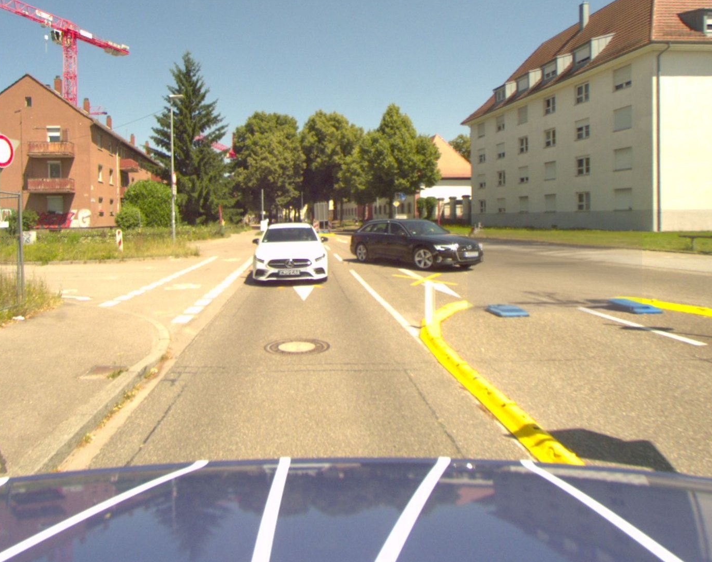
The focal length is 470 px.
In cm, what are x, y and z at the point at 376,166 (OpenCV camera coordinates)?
(149, -965, 3951)

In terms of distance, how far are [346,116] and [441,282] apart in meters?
61.1

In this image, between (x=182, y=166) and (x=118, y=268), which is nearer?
(x=118, y=268)

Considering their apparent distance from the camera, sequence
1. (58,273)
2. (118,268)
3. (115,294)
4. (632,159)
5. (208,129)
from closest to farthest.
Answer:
(115,294) → (58,273) → (118,268) → (632,159) → (208,129)

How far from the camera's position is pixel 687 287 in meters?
11.4

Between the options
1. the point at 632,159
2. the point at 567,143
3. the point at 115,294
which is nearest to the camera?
the point at 115,294

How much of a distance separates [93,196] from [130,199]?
412 centimetres

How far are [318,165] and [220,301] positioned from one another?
187 ft

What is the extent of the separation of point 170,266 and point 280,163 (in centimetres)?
4240

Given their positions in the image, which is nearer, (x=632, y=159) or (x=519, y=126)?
(x=632, y=159)

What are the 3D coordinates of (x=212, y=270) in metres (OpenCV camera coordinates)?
(-4.82, -0.31, 15.07)

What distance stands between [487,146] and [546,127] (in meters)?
9.58

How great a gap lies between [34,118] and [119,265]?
80.6ft

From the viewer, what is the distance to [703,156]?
31.8 m

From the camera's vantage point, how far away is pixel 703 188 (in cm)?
3208

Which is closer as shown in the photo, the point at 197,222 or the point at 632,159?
the point at 632,159

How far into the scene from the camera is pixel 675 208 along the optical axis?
31786 mm

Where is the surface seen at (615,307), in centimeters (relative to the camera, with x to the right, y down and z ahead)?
(386, 34, 800)

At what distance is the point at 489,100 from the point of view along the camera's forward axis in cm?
5104

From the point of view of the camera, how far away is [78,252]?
1749 cm

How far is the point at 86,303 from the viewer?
9178mm

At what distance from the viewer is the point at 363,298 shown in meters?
9.77

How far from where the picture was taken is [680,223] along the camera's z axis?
3199 centimetres
